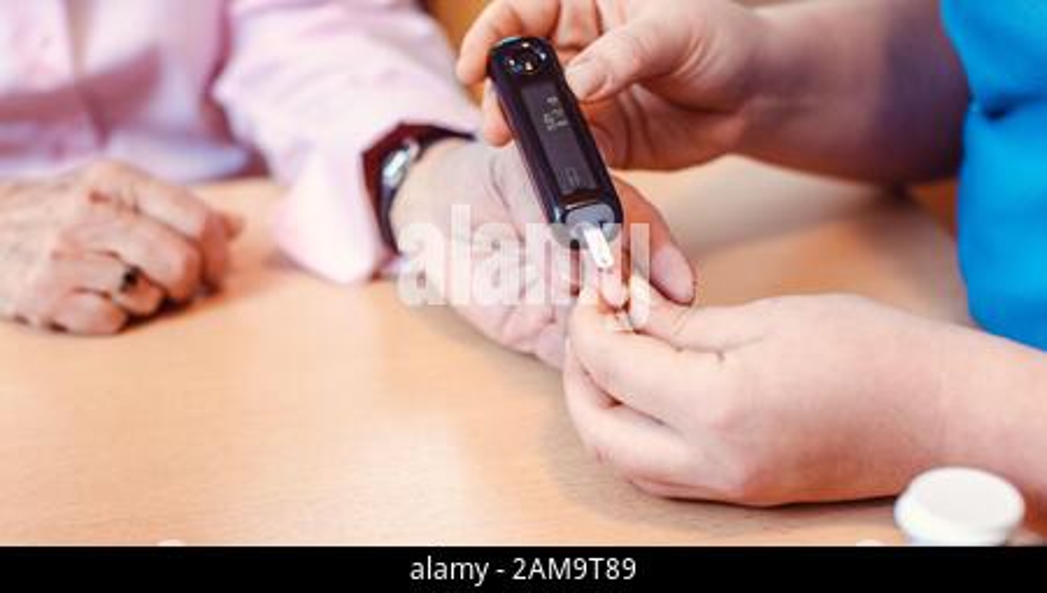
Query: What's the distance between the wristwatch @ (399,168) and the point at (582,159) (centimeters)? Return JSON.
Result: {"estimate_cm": 21.9}
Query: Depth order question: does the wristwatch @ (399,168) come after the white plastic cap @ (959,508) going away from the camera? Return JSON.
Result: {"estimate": true}
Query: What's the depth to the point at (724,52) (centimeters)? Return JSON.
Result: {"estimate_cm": 82.7}
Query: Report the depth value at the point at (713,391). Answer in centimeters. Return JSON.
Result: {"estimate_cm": 66.0}
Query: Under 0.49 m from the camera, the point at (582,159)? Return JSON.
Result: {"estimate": false}
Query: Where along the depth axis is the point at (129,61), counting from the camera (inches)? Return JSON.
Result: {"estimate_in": 39.2}
